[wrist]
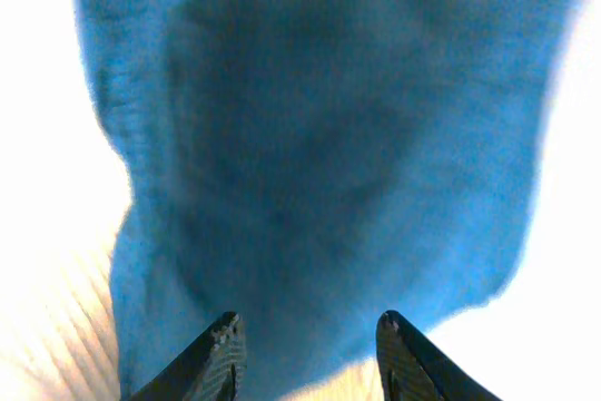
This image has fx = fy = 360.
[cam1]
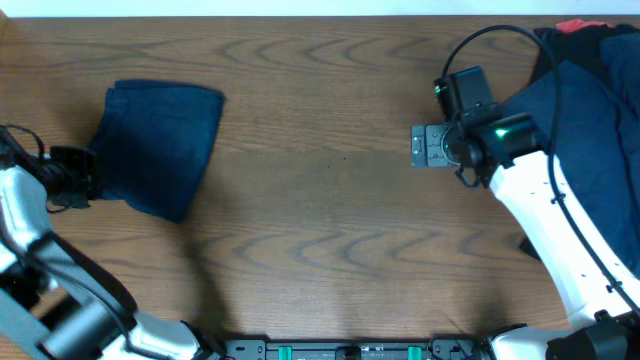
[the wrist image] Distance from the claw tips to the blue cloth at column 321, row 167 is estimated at 0.115 m.
